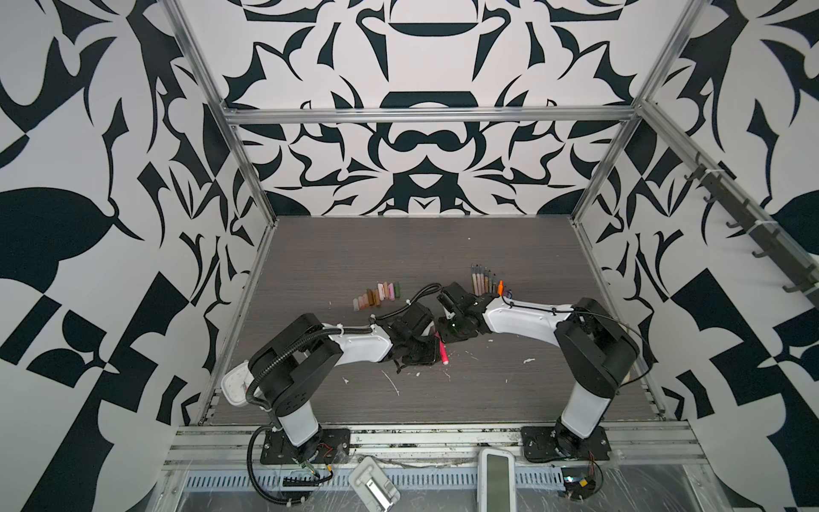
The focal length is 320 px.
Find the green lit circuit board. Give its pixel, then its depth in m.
(579, 483), 0.711 m
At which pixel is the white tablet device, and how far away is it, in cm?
(497, 467), 68.8 cm
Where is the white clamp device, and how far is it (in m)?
(367, 474), 0.699 m
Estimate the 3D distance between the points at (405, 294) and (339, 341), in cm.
51.1
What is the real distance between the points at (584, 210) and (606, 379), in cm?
90.3
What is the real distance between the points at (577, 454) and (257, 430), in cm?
67.6
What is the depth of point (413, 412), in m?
0.805
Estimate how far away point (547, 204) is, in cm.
124.0
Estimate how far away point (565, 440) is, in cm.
65.5
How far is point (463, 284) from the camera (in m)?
1.041
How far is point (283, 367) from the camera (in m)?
0.471
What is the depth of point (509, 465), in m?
0.687
